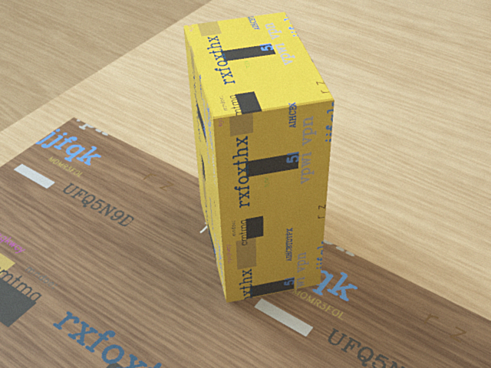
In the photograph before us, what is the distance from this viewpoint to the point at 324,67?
62.4cm

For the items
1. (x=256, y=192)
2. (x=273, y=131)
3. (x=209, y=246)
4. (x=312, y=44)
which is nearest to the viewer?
(x=273, y=131)

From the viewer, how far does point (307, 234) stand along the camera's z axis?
398 millimetres

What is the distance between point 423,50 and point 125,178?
318 millimetres

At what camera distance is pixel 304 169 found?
1.187ft

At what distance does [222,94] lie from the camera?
33.9 cm

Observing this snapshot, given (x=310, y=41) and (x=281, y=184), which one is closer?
(x=281, y=184)

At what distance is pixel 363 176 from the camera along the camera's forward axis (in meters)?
0.51

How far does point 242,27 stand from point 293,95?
74 millimetres

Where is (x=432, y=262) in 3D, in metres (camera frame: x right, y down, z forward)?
(0.125, 0.053, 0.447)

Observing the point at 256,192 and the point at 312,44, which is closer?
the point at 256,192

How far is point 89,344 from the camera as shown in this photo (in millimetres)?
405

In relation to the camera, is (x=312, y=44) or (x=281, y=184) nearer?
(x=281, y=184)

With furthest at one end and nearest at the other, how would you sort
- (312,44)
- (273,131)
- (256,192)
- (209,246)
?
(312,44) → (209,246) → (256,192) → (273,131)

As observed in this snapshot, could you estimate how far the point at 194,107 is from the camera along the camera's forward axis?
41.3 cm

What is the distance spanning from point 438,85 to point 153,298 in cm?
33.0

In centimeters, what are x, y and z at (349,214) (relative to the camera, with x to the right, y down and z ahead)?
(7.5, 2.2, 48.2)

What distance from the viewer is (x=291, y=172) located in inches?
14.22

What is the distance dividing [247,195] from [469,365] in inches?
6.47

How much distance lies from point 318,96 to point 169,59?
33.4cm

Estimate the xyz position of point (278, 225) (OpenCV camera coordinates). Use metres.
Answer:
(0.019, 0.024, 0.387)

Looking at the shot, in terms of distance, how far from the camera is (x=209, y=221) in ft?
1.46

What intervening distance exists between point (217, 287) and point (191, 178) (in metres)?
0.11
